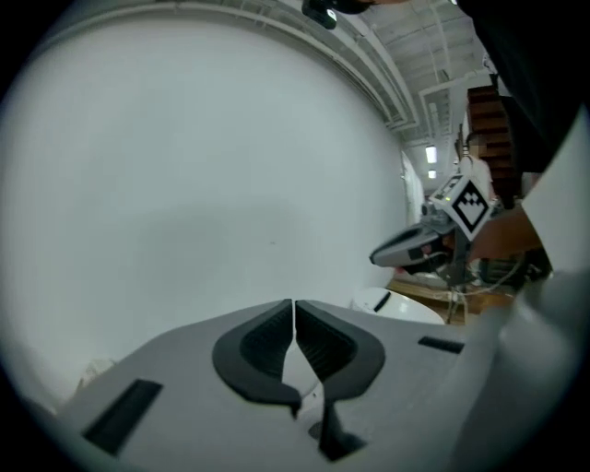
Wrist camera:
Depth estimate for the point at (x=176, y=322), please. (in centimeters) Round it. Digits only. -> 35
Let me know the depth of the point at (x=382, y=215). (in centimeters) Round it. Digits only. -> 136
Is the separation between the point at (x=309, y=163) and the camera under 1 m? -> yes
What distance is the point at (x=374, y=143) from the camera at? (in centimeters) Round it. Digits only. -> 132
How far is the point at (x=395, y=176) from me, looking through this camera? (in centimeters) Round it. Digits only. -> 178
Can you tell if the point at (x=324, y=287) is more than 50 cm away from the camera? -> yes
